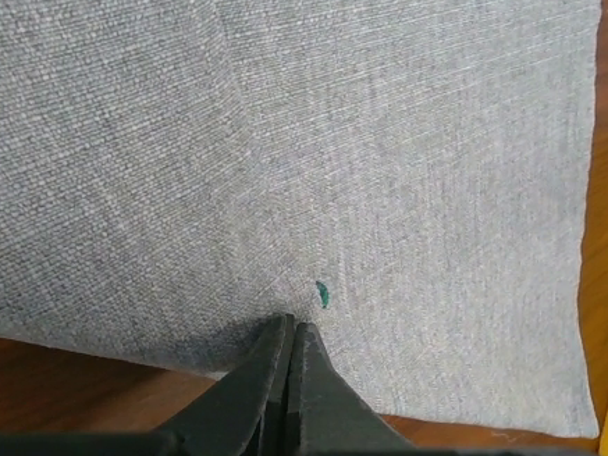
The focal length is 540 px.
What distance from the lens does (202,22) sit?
12.0cm

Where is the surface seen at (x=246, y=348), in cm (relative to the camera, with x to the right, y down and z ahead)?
(-1.6, 3.3, 14.8)

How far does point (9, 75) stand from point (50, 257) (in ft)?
0.116

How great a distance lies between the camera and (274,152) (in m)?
0.143

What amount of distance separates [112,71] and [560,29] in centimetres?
17.8

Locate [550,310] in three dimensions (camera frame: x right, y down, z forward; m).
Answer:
(0.127, 0.043, 0.273)

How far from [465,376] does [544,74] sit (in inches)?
5.19

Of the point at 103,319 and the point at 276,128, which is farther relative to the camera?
the point at 276,128

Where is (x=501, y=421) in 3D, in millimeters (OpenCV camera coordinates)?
(101, 99, 270)

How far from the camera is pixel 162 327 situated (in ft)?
0.428

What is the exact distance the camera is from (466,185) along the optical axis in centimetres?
20.2

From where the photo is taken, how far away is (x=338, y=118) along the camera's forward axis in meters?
0.155

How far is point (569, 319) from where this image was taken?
28.9 cm

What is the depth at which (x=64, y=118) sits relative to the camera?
10.6cm

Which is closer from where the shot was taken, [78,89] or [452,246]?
[78,89]

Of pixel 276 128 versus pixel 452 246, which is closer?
pixel 276 128

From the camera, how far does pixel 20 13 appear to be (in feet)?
0.321

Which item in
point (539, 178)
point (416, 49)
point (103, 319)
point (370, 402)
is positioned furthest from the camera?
point (539, 178)

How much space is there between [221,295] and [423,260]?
3.47 inches

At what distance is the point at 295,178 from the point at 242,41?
0.039 meters

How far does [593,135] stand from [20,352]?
0.826ft

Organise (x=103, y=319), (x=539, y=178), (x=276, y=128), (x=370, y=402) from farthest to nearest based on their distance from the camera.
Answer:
(x=539, y=178) > (x=370, y=402) > (x=276, y=128) > (x=103, y=319)

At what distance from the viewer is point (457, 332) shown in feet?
0.741
